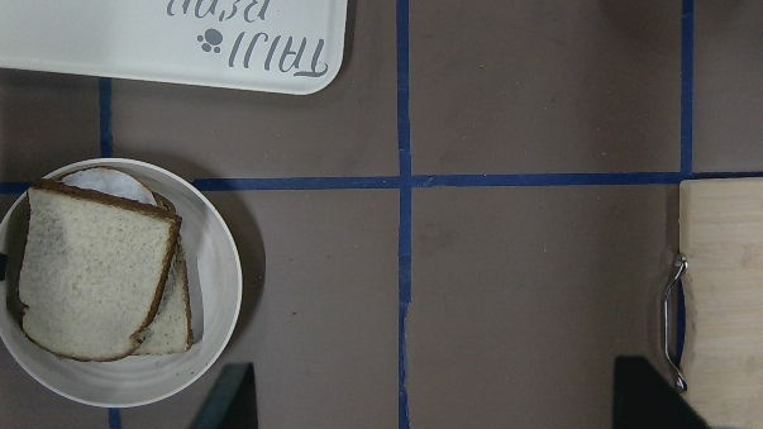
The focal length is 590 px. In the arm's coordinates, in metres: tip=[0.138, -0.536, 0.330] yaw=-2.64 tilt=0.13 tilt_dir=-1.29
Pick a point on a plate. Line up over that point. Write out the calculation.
Plate: at (138, 379)
Going straight down, the gripper lands at: (393, 235)
Error right in the image ≈ -0.211 m
Error up in the image ≈ -0.111 m
Image right, in the arm's axes = (cos(yaw), sin(yaw)) = (cos(-2.64), sin(-2.64)) = (-0.877, -0.481)
Image up, in the arm's axes = (-sin(yaw), cos(yaw)) = (0.481, -0.877)
Move = error right * image right + error up * image up = -0.211 * (-0.877, -0.481) + (-0.111) * (0.481, -0.877) = (0.132, 0.199) m
Target = tip + move = (0.138, -0.536) + (0.132, 0.199) = (0.270, -0.337) m
Length of the move = sqrt(0.132^2 + 0.199^2) = 0.239 m
Lined up already (within 0.02 m)? 0.239 >= 0.02, so no
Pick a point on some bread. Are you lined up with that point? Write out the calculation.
Bread: at (99, 249)
Going straight down, the gripper lands at: (393, 235)
Error right in the image ≈ -0.227 m
Error up in the image ≈ -0.002 m
Image right, in the arm's axes = (cos(yaw), sin(yaw)) = (cos(-2.64), sin(-2.64)) = (-0.877, -0.481)
Image up, in the arm's axes = (-sin(yaw), cos(yaw)) = (0.481, -0.877)
Move = error right * image right + error up * image up = -0.227 * (-0.877, -0.481) + (-0.002) * (0.481, -0.877) = (0.198, 0.111) m
Target = tip + move = (0.138, -0.536) + (0.198, 0.111) = (0.336, -0.425) m
Length of the move = sqrt(0.198^2 + 0.111^2) = 0.227 m
Lined up (within 0.02 m)? 0.227 >= 0.02, so no
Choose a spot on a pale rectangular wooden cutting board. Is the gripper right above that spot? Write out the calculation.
Pale rectangular wooden cutting board: at (734, 220)
Going straight down, the gripper lands at: (393, 235)
Error right in the image ≈ 0.280 m
Error up in the image ≈ 0.006 m
Image right, in the arm's axes = (cos(yaw), sin(yaw)) = (cos(-2.64), sin(-2.64)) = (-0.877, -0.481)
Image up, in the arm's axes = (-sin(yaw), cos(yaw)) = (0.481, -0.877)
Move = error right * image right + error up * image up = 0.280 * (-0.877, -0.481) + 0.006 * (0.481, -0.877) = (-0.243, -0.140) m
Target = tip + move = (0.138, -0.536) + (-0.243, -0.140) = (-0.105, -0.676) m
Length of the move = sqrt((-0.243)^2 + (-0.140)^2) = 0.280 m
Lined up (within 0.02 m)? 0.280 >= 0.02, so no
